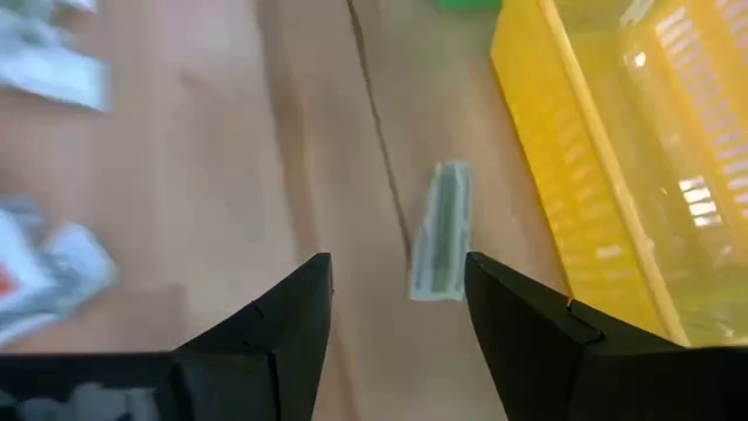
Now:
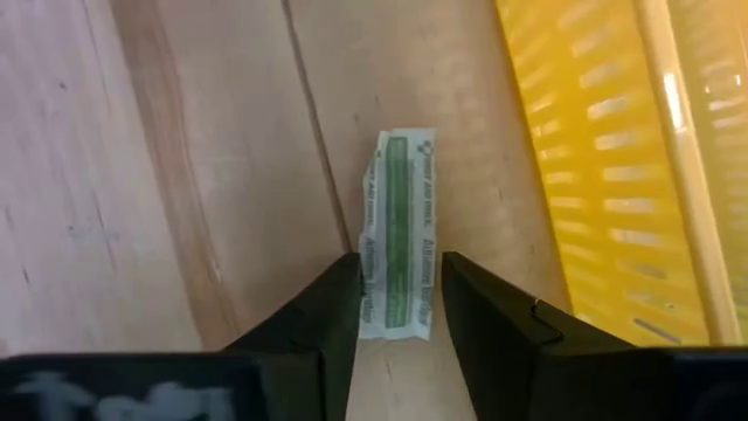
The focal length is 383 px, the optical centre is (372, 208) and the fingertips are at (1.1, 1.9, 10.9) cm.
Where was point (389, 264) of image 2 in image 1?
[437, 249]
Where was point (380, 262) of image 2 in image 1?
[431, 247]
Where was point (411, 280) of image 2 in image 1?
[451, 260]
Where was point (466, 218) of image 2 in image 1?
[490, 223]
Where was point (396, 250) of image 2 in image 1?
[442, 236]
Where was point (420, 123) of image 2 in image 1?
[460, 159]
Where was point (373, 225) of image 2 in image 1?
[429, 218]
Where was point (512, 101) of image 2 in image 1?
[519, 148]
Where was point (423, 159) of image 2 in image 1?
[465, 178]
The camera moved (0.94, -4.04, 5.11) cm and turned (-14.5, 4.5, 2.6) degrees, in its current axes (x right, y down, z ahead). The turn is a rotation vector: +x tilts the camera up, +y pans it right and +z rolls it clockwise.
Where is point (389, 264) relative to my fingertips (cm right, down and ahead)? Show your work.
Same point in image 1: (437, 249)
Lens distortion: small
Corrected for the turn = (437, 249) rotated by (14.5, -4.5, -2.6) degrees = (406, 149)
Shift in y = 149 - 264 = -115 px
Pixels from centre = 149 - 208 = -59 px
Depth = (focal length * move down - pixels from centre * move ahead) / shift = (383 * (-4.04) - (-59) * 5.11) / (-115) = (-1547.32 - (-301.49)) / (-115) = -1245.83 / (-115) = 10.8 cm
Right of the camera = (x - centre x) * depth / focal length = (389 - 372) * 10.8 / 383 = 0.5 cm
Down from the camera = (y - centre y) * depth / focal length = (264 - 208) * 10.8 / 383 = 1.6 cm
From the fingertips = (right, down, depth) - fingertips = (0.5, 1.6, 10.8) - (1.1, 1.9, 10.9) = (-0.6, -0.3, -0.1) cm
Between the fingers? yes
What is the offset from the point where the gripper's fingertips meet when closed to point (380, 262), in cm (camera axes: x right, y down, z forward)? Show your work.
Same point in image 1: (431, 247)
Lens distortion: small
Corrected for the turn = (431, 247) rotated by (14.5, -4.5, -2.6) degrees = (400, 148)
Shift in y = 148 - 262 = -114 px
Pixels from centre = 148 - 208 = -60 px
Depth = (focal length * move down - pixels from centre * move ahead) / shift = (383 * (-4.04) - (-60) * 5.11) / (-114) = (-1547.32 - (-306.6)) / (-114) = -1240.72 / (-114) = 10.9 cm
Right of the camera = (x - centre x) * depth / focal length = (380 - 372) * 10.9 / 383 = 0.2 cm
Down from the camera = (y - centre y) * depth / focal length = (262 - 208) * 10.9 / 383 = 1.5 cm
From the fingertips = (right, down, depth) - fingertips = (0.2, 1.5, 10.9) - (1.1, 1.9, 10.9) = (-0.9, -0.4, 0.0) cm
Between the fingers? yes
